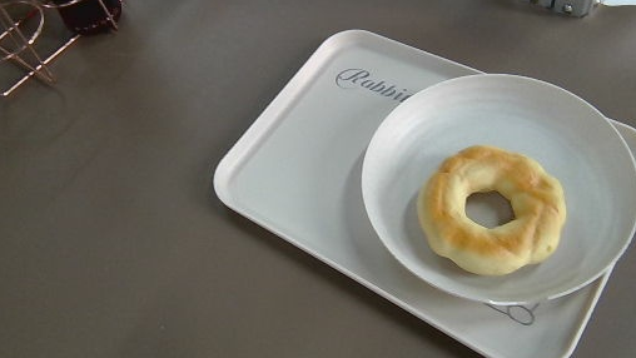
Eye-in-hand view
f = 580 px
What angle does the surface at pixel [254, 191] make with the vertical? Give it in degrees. 89
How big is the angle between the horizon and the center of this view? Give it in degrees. 56
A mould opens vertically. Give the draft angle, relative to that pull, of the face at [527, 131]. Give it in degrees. 84
